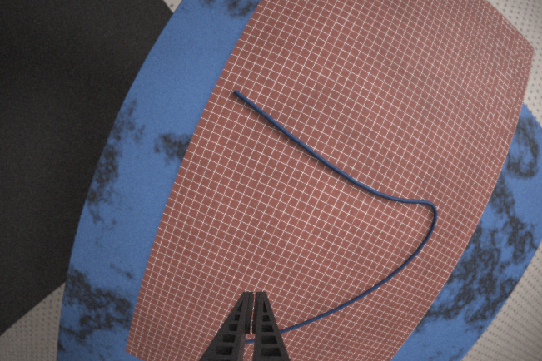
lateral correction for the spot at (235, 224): left
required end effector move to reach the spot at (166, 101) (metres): left: 0.089, then up: 0.128, then forward: 0.116
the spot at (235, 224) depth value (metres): 0.266
